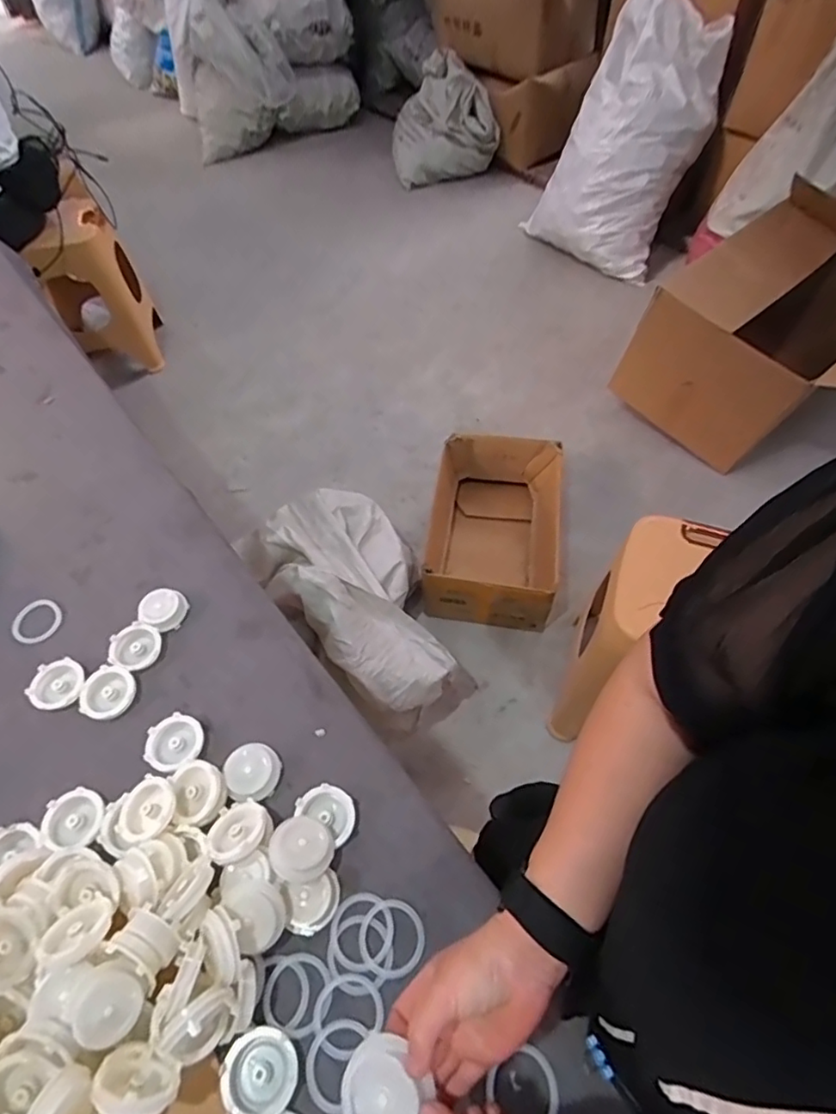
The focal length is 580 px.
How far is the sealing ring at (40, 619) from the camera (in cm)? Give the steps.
Edge pixels: (12, 622), (62, 622)
Physical size ~ 6.3 cm
Apparent size = 62 - 12 = 50 px
Distance from the camera = focal length * physical size / apparent size = 580 * 6.3 / 50 = 73.1 cm
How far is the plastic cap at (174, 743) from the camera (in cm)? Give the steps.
Edge pixels: (144, 760), (201, 725)
Physical size ~ 7.2 cm
Apparent size = sqrt((201 - 144)**2 + (760 - 725)**2) = 67 px
Distance from the camera = focal length * physical size / apparent size = 580 * 7.2 / 67 = 62.3 cm
